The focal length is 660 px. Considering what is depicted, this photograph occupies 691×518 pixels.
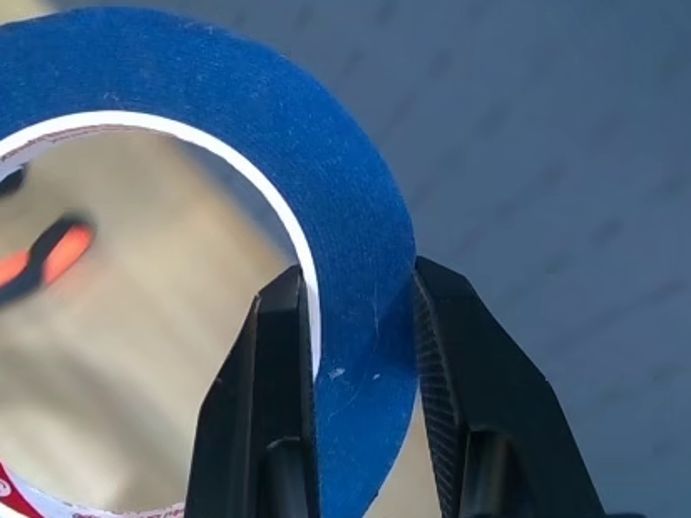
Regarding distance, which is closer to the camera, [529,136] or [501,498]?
[501,498]

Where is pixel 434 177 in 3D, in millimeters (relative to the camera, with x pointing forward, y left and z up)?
(256, -34, 31)

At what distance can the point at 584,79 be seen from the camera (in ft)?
0.652

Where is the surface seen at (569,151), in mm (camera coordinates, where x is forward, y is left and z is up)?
(214, -72, 35)

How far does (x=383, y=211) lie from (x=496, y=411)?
1.97 inches

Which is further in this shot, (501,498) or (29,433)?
(29,433)

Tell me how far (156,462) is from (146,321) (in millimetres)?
59

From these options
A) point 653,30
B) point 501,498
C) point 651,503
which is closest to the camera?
point 501,498

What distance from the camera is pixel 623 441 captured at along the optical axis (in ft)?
0.874

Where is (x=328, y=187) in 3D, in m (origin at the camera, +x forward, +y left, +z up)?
(0.126, 0.003, 0.014)

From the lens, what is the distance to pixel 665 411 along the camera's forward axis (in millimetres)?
246

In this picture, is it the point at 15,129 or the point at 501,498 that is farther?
the point at 15,129

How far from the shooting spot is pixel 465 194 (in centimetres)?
25.1

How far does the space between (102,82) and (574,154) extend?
0.494ft

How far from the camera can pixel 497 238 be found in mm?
252

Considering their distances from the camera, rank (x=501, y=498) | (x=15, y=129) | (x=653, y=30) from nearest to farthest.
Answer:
(x=501, y=498)
(x=15, y=129)
(x=653, y=30)

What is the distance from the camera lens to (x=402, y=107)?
9.74 inches

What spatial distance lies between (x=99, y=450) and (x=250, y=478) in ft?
0.640

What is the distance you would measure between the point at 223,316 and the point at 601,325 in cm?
15.7

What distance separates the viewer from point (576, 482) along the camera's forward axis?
79 mm

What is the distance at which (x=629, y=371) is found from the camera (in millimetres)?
247

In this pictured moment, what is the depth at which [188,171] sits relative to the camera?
324 mm

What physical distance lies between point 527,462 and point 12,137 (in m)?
0.104
